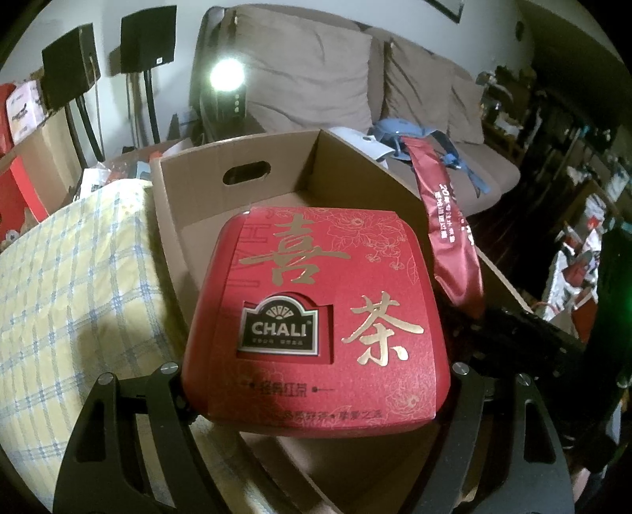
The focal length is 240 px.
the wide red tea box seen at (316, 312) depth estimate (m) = 0.06
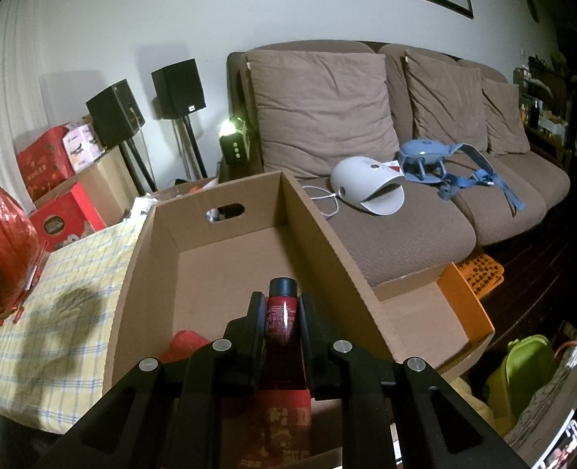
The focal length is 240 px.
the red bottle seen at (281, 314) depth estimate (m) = 0.11
